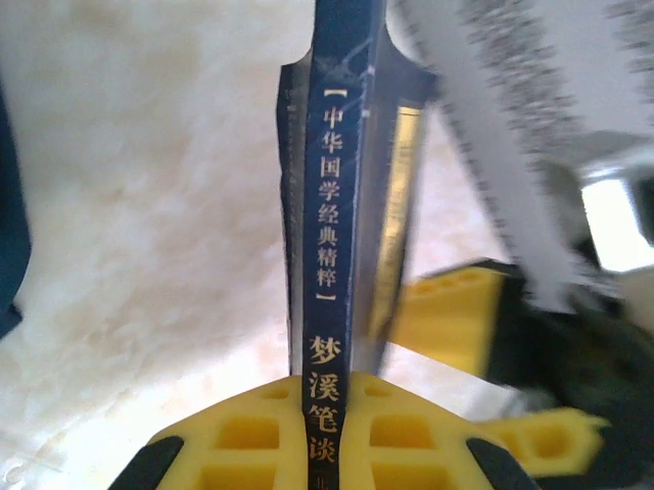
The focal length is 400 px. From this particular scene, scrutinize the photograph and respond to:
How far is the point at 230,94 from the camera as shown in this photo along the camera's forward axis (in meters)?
0.323

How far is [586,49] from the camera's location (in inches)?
16.69

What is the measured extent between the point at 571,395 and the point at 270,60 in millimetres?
330

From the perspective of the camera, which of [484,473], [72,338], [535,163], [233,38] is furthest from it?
[535,163]

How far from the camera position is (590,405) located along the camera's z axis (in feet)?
0.465

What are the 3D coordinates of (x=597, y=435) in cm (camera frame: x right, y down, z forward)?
(7.3, 4.9, 10.5)

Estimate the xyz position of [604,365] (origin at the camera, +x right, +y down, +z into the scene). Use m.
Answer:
(0.099, 0.041, 0.139)

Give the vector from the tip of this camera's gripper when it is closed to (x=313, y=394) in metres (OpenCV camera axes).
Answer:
(-0.002, -0.008, -0.022)

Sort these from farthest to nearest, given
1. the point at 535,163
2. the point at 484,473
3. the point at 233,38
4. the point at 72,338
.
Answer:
the point at 535,163
the point at 233,38
the point at 72,338
the point at 484,473

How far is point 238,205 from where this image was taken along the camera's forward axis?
0.307 m

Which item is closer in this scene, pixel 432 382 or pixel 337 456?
pixel 337 456

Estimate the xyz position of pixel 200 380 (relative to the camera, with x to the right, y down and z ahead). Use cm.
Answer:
(-7.9, 8.8, 26.6)

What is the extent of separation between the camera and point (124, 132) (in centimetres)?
26.9

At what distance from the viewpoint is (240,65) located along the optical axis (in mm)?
334

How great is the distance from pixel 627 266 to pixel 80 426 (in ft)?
0.884

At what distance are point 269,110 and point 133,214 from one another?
5.78 inches

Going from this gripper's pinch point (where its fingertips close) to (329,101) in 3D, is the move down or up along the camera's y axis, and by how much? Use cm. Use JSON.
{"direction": "up", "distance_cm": 5.7}

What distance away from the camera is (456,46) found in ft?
1.696

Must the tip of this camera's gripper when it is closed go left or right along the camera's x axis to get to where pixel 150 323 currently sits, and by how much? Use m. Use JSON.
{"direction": "left", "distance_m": 0.109}

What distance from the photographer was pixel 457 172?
0.482 metres

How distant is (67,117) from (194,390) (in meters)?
0.192

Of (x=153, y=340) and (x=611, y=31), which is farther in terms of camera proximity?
(x=611, y=31)

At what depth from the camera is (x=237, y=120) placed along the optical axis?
32.2 cm

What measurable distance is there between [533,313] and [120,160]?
0.858 ft

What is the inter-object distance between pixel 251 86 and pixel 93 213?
6.56 inches

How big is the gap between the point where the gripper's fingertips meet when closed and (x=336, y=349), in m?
0.029

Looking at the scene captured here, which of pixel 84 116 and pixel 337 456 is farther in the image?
pixel 84 116
